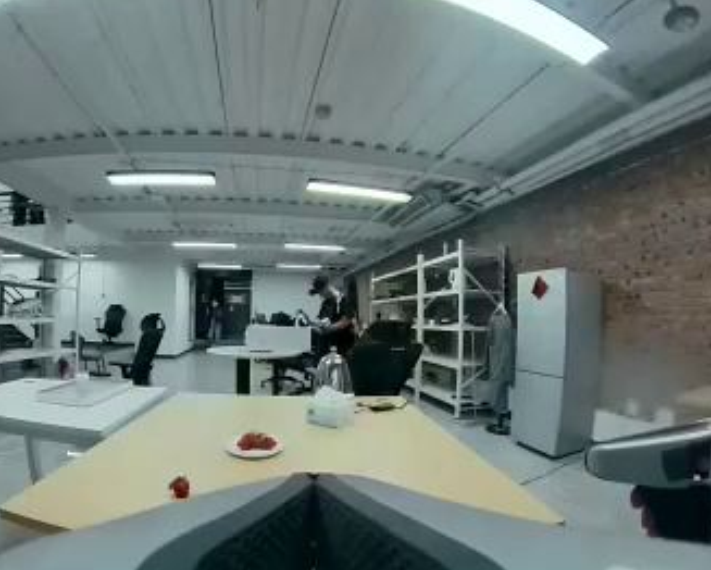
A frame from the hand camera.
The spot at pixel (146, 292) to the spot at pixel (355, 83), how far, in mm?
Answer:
about 4326 millimeters
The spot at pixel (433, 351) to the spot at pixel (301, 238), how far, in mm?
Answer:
about 2691 millimeters
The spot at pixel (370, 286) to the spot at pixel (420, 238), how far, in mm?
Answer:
about 1146 millimeters
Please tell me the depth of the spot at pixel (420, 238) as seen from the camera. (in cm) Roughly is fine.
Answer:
about 549 centimeters
